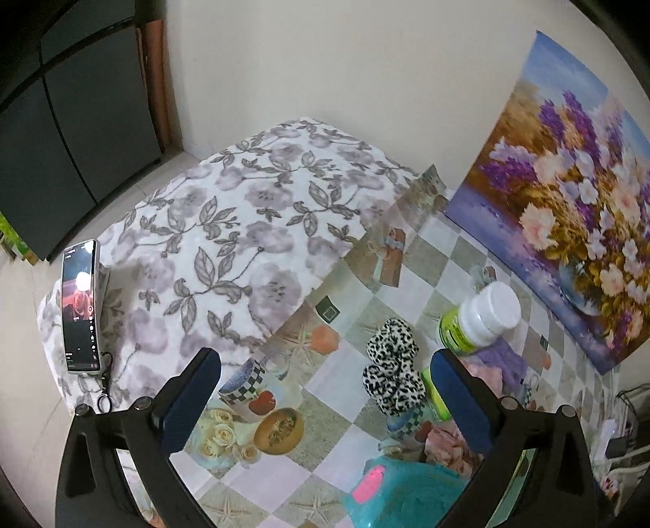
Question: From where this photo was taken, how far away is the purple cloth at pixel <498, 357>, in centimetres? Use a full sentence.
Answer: The estimated depth of the purple cloth at pixel <498, 357> from the camera is 25.1 centimetres.

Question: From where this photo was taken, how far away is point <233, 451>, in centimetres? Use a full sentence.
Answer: The estimated depth of point <233, 451> from the camera is 18.3 centimetres.

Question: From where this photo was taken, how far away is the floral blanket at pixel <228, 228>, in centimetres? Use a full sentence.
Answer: The estimated depth of the floral blanket at pixel <228, 228> from the camera is 31.6 centimetres.

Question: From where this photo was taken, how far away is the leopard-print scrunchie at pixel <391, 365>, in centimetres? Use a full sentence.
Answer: The estimated depth of the leopard-print scrunchie at pixel <391, 365> from the camera is 22.9 centimetres.

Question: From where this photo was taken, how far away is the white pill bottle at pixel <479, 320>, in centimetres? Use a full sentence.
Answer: The estimated depth of the white pill bottle at pixel <479, 320> from the camera is 20.6 centimetres.

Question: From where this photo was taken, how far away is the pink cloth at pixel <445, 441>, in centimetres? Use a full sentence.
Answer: The estimated depth of the pink cloth at pixel <445, 441> from the camera is 20.1 centimetres.

